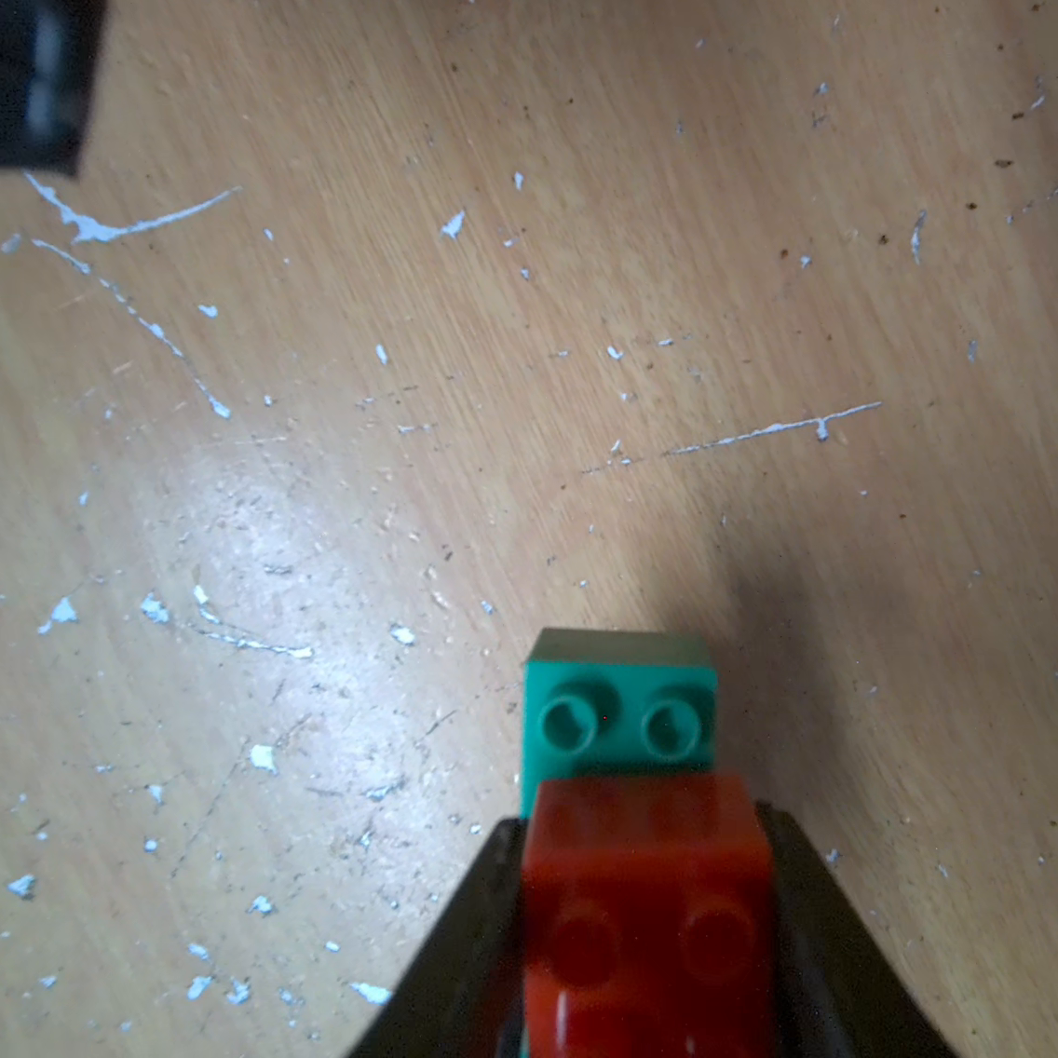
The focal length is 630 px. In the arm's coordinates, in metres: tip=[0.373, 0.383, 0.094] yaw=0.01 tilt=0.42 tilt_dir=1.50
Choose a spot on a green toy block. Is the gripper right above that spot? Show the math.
Green toy block: pixel (619, 691)
Going straight down, the gripper lands at: (626, 853)
Gap right in the picture ≈ -0.002 m
Gap up in the picture ≈ 0.023 m
Picture right, in the arm's axes = (cos(yaw), sin(yaw)) = (cos(0.01), sin(0.01)) = (1.000, 0.010)
Picture up, in the arm's axes = (-sin(yaw), cos(yaw)) = (-0.010, 1.000)
Move = gap right × picture right + gap up × picture up = -0.002 × (1.000, 0.010) + 0.023 × (-0.010, 1.000) = (-0.002, 0.023) m
Target = tip + move = (0.373, 0.383) + (-0.002, 0.023) = (0.371, 0.406) m
Length of the move = √((-0.002)² + 0.023²) = 0.023 m
Lined up (within 0.02 m)? 0.023 ≥ 0.02, so no
